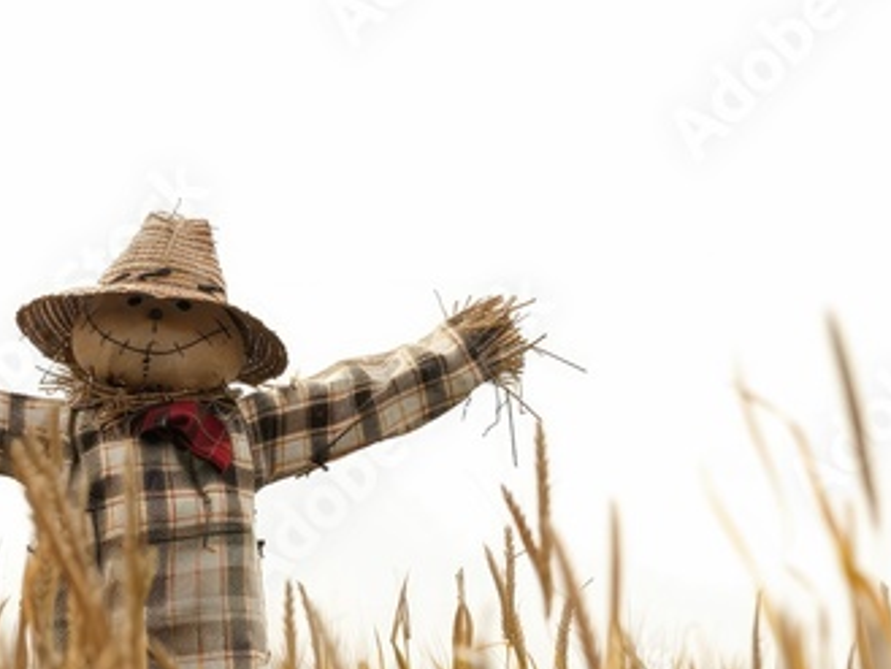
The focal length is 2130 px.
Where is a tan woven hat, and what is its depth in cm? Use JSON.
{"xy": [158, 277], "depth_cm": 296.3}
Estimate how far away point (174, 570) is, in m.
2.844
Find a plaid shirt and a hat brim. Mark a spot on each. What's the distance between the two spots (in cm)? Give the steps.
Plaid shirt: at (177, 480), depth ≈ 288.2 cm
Hat brim: at (71, 307), depth ≈ 302.6 cm
Difference in the image plane ≈ 29.2 cm
Depth difference = 302.6 - 288.2 = 14.4 cm
Straight-line distance = √(difference in the image plane² + depth difference²) = √(29.2² + 14.4²) = 32.6 cm
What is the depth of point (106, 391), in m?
2.920
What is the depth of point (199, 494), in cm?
288.5
